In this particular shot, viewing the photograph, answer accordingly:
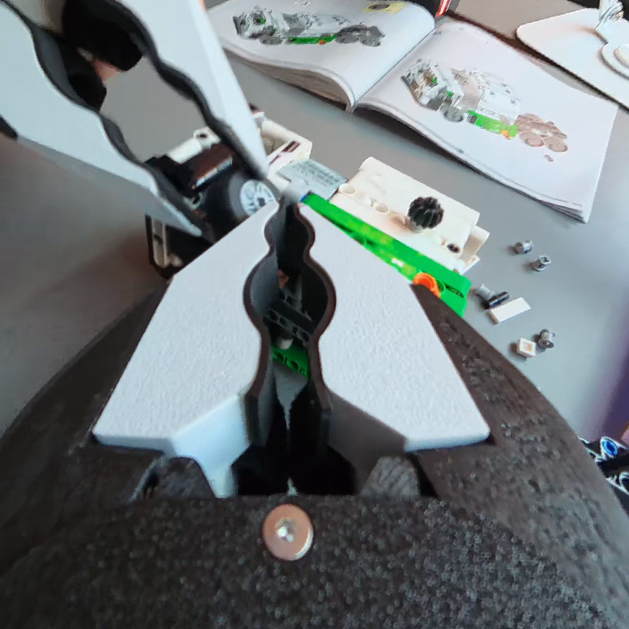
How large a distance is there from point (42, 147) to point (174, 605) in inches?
5.19

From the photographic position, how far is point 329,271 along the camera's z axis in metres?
0.10

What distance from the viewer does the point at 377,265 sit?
102 millimetres

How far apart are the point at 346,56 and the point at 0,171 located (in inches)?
10.64

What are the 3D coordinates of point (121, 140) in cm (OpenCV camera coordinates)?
(-6.7, -6.0, 13.1)

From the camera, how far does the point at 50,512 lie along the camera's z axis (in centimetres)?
5.8

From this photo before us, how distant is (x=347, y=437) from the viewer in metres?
0.07

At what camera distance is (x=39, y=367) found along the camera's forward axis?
0.631 feet

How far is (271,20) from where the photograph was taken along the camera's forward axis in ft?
1.17

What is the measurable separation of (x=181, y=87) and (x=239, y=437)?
0.12m

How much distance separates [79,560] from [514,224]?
0.968ft

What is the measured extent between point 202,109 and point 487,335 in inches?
7.42

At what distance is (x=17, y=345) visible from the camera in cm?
19.5

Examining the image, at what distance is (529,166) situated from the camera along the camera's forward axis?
0.31m

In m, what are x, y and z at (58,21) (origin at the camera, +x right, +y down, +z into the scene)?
(-0.093, -0.106, 0.129)

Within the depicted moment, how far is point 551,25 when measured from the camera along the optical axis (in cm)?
42.6

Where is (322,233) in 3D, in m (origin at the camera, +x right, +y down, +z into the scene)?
(0.002, -0.023, 0.113)

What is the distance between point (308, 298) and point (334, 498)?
0.187 ft
